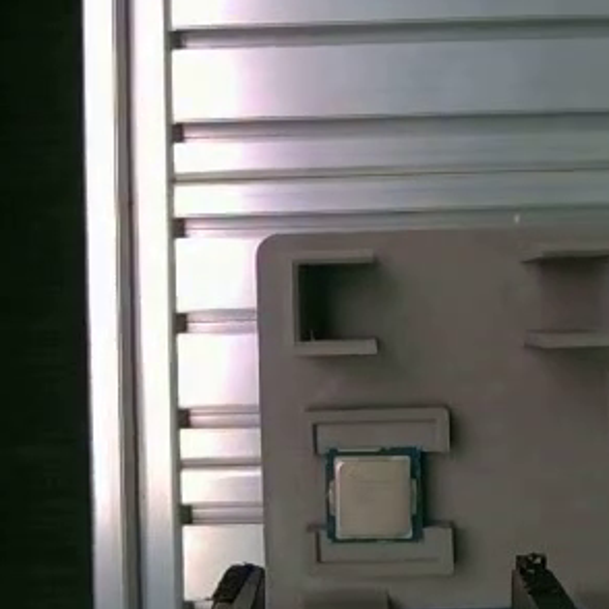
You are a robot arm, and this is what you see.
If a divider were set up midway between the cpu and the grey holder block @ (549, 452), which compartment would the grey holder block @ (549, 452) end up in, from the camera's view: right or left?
right

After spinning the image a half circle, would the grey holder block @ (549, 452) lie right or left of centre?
left

